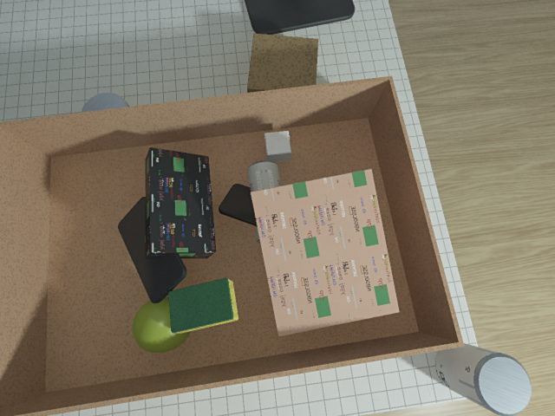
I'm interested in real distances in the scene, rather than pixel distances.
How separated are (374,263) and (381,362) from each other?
0.187m

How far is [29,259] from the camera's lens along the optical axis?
1.662ft

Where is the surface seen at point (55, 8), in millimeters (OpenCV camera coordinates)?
(-458, -413, 680)

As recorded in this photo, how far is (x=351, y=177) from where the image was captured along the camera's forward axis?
1.487 feet

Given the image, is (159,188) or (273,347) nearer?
(159,188)

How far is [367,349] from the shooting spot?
458mm

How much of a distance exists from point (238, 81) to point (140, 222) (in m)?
0.332

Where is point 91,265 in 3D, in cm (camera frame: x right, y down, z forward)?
(-31.0, 9.6, 54.9)

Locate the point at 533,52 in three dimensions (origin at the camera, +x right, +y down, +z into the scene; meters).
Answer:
(1.380, -0.838, 1.773)

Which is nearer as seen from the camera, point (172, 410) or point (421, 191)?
point (421, 191)

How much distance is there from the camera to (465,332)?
537 mm

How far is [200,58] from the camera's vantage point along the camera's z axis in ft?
2.155

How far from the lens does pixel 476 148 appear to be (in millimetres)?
1624

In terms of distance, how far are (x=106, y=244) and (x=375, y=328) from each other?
46.8 centimetres

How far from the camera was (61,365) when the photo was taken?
0.510m

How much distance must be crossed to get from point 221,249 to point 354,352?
0.261 meters

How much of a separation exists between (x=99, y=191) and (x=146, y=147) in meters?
0.113

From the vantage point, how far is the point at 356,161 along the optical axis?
1.985 ft

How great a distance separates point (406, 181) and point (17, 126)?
0.590 meters

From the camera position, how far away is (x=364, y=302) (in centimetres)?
45.3
